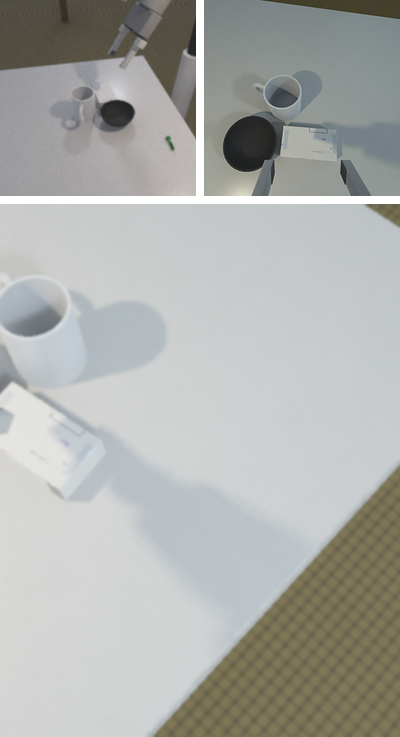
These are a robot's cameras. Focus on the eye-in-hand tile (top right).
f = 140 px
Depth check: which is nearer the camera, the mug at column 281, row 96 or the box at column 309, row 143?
the box
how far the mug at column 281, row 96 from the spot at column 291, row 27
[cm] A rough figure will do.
about 23 cm
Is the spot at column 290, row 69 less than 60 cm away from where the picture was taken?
yes
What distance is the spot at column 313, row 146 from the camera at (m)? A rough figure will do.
about 0.27 m
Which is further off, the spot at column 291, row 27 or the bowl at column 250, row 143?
the spot at column 291, row 27
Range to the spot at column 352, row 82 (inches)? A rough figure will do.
about 14 in
